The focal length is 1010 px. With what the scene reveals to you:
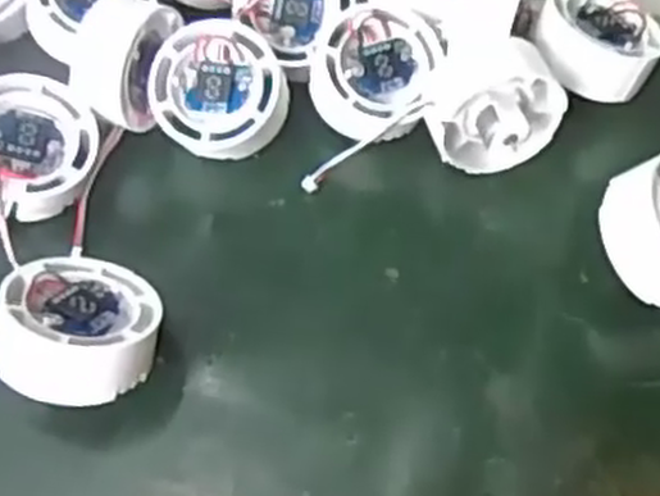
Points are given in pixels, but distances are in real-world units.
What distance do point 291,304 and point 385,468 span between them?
0.248ft

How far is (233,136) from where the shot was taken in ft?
1.370

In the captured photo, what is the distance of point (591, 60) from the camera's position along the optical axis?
41.0 centimetres

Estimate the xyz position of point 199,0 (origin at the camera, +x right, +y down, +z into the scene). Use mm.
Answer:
(-60, -113, 460)

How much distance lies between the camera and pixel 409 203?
41.6 cm

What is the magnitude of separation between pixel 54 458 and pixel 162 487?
1.60 inches

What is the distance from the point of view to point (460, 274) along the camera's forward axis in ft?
1.283

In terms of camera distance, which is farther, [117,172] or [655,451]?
[117,172]

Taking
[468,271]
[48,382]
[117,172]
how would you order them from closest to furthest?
[48,382], [468,271], [117,172]

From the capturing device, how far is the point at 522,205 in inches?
16.24

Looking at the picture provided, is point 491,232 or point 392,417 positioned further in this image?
point 491,232

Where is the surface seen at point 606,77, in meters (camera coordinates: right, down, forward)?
(0.116, -0.071, 0.412)

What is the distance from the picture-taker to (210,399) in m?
0.366

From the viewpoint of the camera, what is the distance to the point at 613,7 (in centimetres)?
43.1

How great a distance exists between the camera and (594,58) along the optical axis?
0.410 metres

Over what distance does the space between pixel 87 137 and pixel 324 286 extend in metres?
0.116

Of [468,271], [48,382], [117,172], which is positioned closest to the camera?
[48,382]

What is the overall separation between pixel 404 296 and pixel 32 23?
21.3 cm

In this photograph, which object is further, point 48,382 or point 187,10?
point 187,10

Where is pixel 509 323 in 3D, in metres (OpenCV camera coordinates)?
(0.067, 0.028, 0.375)

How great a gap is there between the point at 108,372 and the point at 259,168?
0.404 feet

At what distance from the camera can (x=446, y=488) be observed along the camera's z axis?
33.5 cm

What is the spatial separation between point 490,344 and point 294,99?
0.140m
